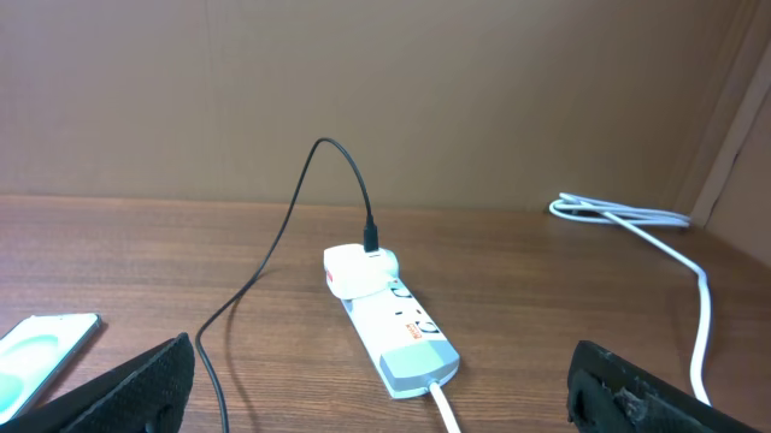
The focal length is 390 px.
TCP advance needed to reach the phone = 7.3 in
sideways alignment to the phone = left 11.6 in
